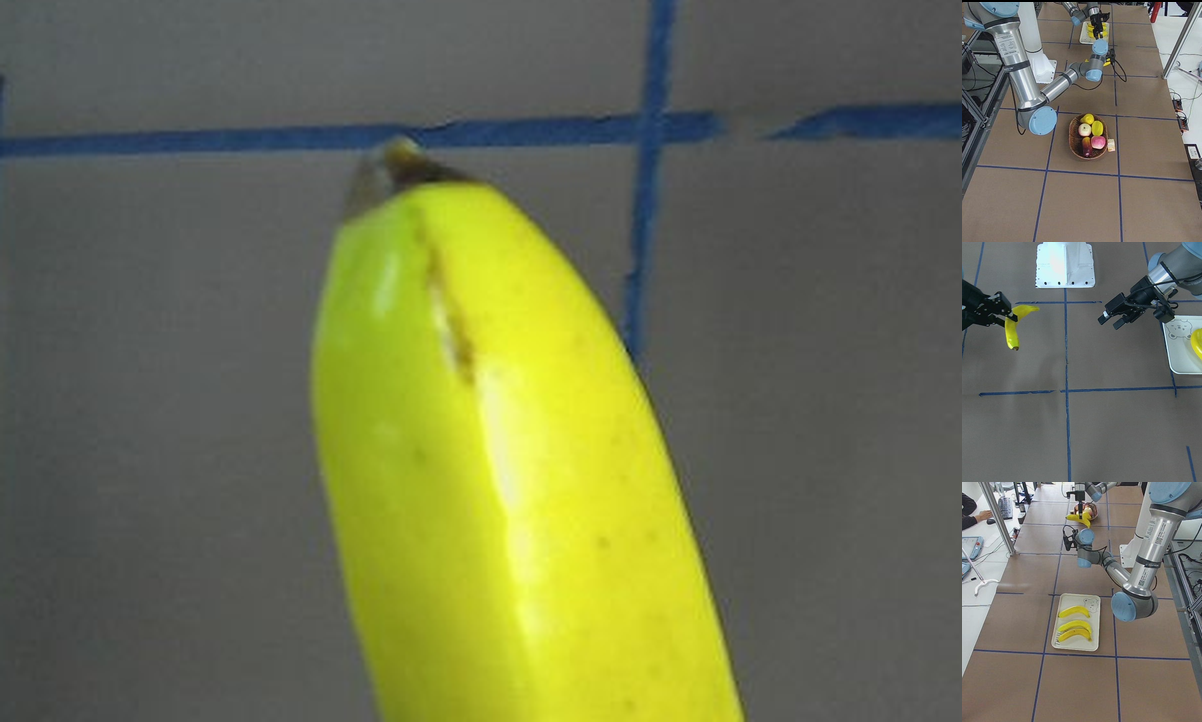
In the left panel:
Depth reading at the yellow banana at (536, 641) (inches)?
4.9 in.
What depth would a depth sensor at the camera report for point (768, 261) (inches)?
14.4 in.
For this image, determine the depth of point (817, 65). Use inches.
14.2 in.
Compute the depth of point (745, 109) in camera coordinates. Use inches.
14.8 in.
depth check: point (229, 402) vs point (634, 705), which is farther
Point (229, 402).
How far away does point (204, 242) sit from the point where this was shot (inches)?
21.0 in.
Checking: how far is point (768, 261) from the yellow banana at (536, 641) (inches)?
10.3 in.
Quick one: depth of point (201, 22) (inches)?
21.2 in.
